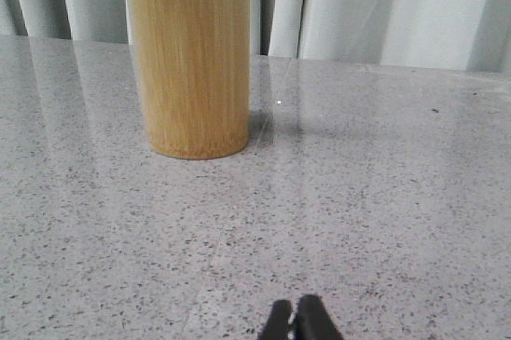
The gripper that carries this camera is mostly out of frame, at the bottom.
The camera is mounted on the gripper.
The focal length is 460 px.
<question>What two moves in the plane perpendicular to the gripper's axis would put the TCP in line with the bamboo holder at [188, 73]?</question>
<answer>Move 3.0 in left and 1.8 in up.</answer>
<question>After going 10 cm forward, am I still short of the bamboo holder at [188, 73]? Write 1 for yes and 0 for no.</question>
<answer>1</answer>
